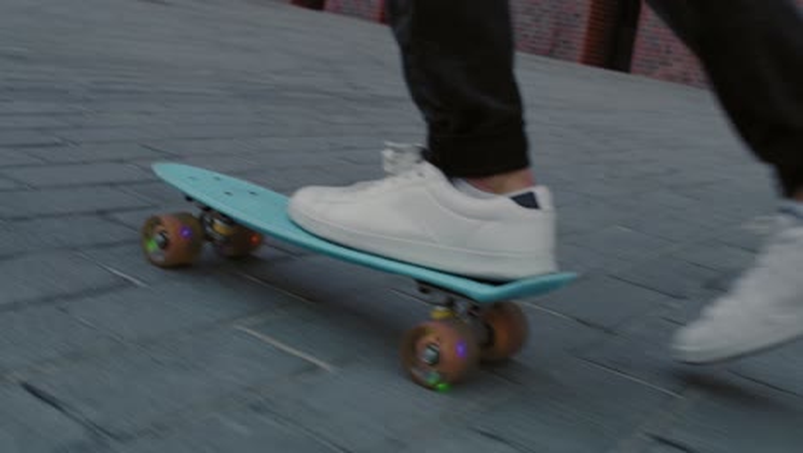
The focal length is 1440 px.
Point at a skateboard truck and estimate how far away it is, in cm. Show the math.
Pixel: (455, 309)
Endpoints: (417, 283), (491, 333)
Apparent span = √((491 − 417)² + (333 − 283)²) = 89 px
Actual span ≈ 9.0 cm
Distance from the camera = focal length × actual span ÷ apparent span = 1440 × 9.0 ÷ 89 = 145.6 cm
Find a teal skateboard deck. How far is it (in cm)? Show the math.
Pixel: (283, 229)
Endpoints: (153, 167), (551, 290)
Apparent span = √((551 − 153)² + (290 − 167)²) = 417 px
Actual span ≈ 47.6 cm
Distance from the camera = focal length × actual span ÷ apparent span = 1440 × 47.6 ÷ 417 = 164.4 cm
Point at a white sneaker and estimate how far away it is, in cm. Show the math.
Pixel: (434, 220)
Endpoints: (290, 199), (551, 241)
Apparent span = √((551 − 290)² + (241 − 199)²) = 264 px
Actual span ≈ 27.0 cm
Distance from the camera = focal length × actual span ÷ apparent span = 1440 × 27.0 ÷ 264 = 147.3 cm
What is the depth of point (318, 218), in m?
1.56
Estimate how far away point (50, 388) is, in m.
1.30
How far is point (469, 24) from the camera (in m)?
1.43
